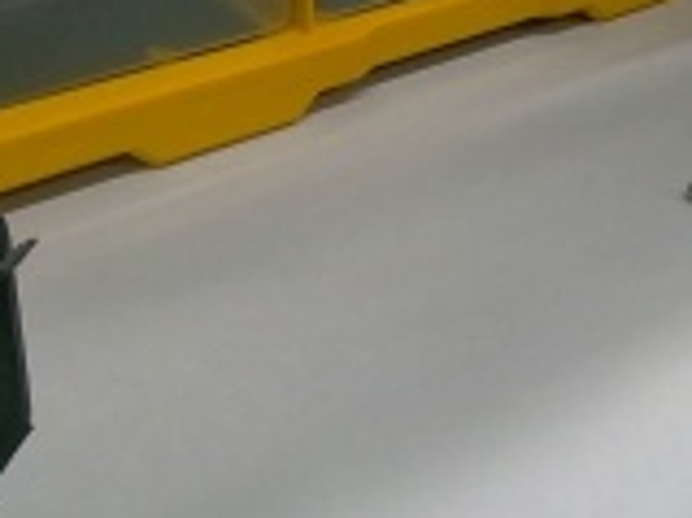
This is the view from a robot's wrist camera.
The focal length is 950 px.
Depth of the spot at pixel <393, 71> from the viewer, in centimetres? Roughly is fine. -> 33
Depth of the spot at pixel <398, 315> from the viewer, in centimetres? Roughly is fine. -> 23
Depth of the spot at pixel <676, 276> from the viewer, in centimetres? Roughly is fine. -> 24
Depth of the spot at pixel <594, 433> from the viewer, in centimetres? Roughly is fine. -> 20
